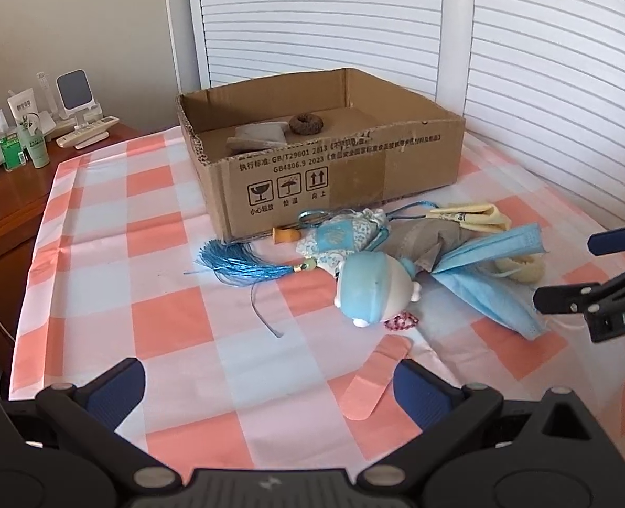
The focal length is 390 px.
Give an estimate of the distance between pixel [575, 154] and pixel [428, 18]. Measure in centimeters. Digits only. 31.4
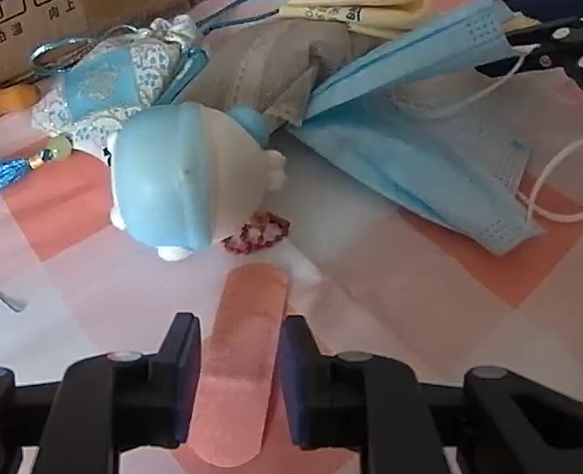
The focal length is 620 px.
Give an estimate of the distance between pixel [119, 165] and pixel [433, 96]. Measure in centimeters. Digits only. 14.2
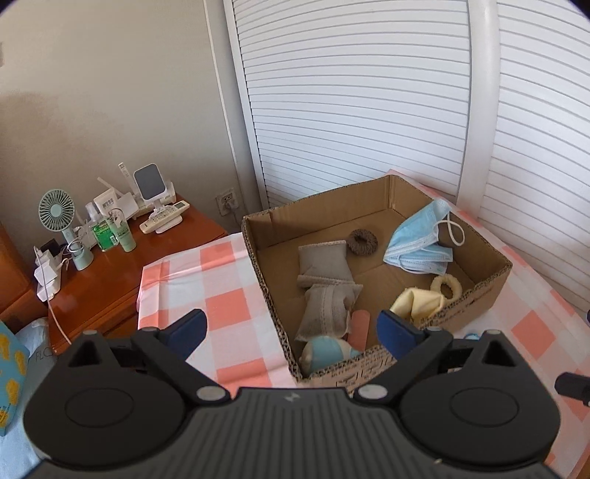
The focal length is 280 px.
Give an estimate of the distance between pixel [350, 85] and pixel [166, 372]. Measure in centimeters. Digits only. 63.8
